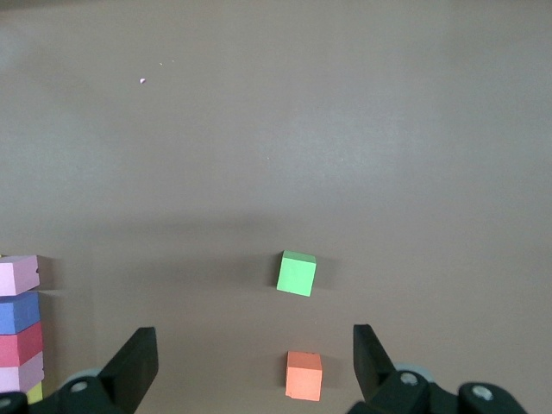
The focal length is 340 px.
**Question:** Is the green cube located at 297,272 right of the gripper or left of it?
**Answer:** Going by the photo, right.

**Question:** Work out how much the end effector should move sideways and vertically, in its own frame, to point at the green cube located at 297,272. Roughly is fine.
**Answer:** Go 5cm right and 10cm down.

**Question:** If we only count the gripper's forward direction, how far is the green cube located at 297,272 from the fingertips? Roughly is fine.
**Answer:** Something like 41cm.

